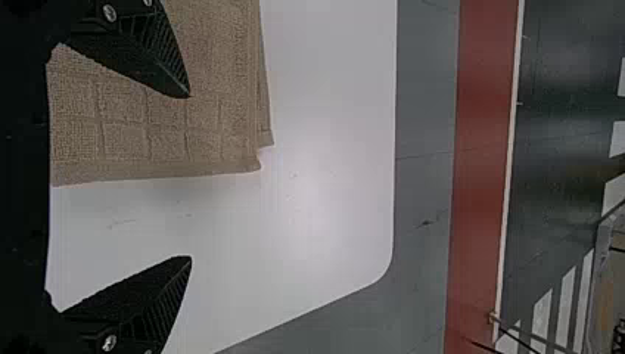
Query: Please tell me the depth of the point at 347,221 as seen from the camera. Use feet.
Result: 1.3 feet
Query: Please tell me the depth of the point at 165,167 as seen from the camera. Use feet.
Result: 0.8 feet
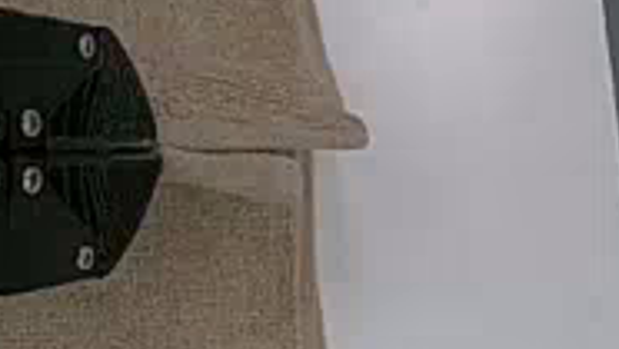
Query: Please tell me the depth of the point at 594,347 as seen from the camera. Use feet.
Result: 1.1 feet
Query: Please tell me the depth of the point at 191,274 as seen from the camera. Use feet.
Result: 0.9 feet
